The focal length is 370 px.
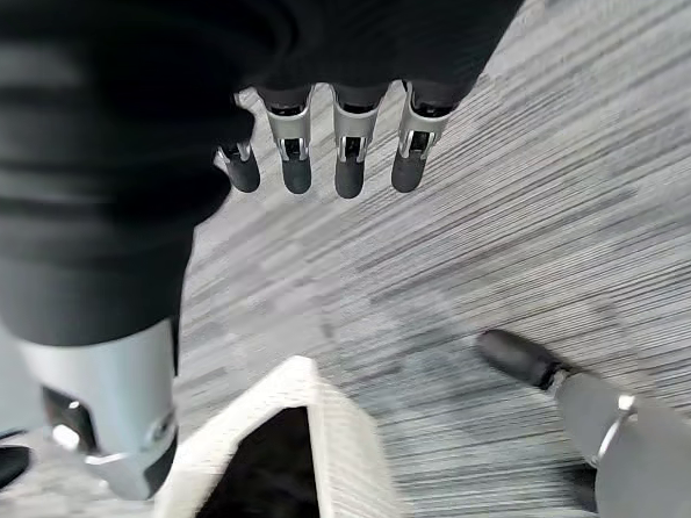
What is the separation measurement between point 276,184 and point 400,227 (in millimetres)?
302

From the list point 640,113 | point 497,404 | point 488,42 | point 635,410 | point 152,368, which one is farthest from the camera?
point 497,404

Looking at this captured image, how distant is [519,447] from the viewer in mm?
606

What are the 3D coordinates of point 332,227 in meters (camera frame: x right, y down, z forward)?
(-0.027, -0.064, 0.745)

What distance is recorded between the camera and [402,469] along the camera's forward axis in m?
0.68

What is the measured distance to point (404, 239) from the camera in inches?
26.76

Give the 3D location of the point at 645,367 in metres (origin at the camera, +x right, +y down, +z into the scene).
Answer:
(0.428, 0.157, 0.546)

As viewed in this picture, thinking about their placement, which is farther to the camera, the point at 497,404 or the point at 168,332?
the point at 497,404

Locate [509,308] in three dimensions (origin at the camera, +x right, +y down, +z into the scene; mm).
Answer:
(264, 81, 609)

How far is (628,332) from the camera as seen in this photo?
1.807ft

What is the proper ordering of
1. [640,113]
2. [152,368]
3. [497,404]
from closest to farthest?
[152,368] → [640,113] → [497,404]

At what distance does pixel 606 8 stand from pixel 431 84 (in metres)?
0.63

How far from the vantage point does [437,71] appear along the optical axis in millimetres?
92

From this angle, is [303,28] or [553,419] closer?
[303,28]

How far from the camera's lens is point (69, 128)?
0.04m

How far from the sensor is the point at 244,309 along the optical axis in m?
0.85

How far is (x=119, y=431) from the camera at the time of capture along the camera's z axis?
5.9cm

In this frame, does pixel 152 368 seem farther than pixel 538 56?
No

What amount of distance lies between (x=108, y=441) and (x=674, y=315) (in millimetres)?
685

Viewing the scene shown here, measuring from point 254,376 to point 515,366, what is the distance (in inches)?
21.42

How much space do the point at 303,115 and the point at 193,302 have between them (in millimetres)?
884

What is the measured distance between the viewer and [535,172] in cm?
58.8

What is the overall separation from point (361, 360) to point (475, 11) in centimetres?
68.7
